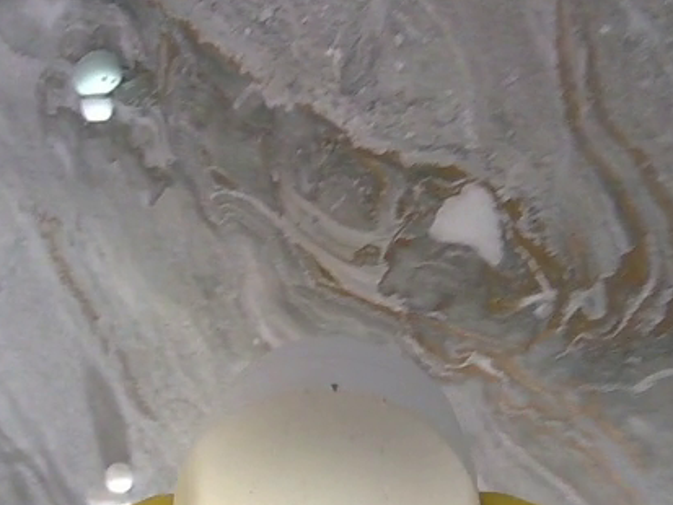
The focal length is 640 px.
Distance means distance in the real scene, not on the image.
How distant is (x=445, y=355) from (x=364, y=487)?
0.10 metres

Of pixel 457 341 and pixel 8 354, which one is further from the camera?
pixel 8 354

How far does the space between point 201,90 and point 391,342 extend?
11.3 cm

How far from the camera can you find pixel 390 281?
0.604 ft

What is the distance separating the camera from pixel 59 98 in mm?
285

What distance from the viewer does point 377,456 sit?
0.241 feet

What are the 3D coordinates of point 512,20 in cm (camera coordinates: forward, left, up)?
(15.8, -4.2, 5.6)

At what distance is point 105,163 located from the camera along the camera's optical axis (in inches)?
10.52

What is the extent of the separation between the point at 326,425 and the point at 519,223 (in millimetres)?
101

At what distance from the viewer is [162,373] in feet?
0.83

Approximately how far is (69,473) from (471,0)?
28.2cm

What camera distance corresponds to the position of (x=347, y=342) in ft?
0.29

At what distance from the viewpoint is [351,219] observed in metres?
0.19

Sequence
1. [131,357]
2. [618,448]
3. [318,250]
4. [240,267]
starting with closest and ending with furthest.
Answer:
[618,448], [318,250], [240,267], [131,357]

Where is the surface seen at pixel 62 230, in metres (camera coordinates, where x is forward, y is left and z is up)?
(0.293, 0.127, 0.010)

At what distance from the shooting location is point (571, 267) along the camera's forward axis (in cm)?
15.2

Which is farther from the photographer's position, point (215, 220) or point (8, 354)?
point (8, 354)
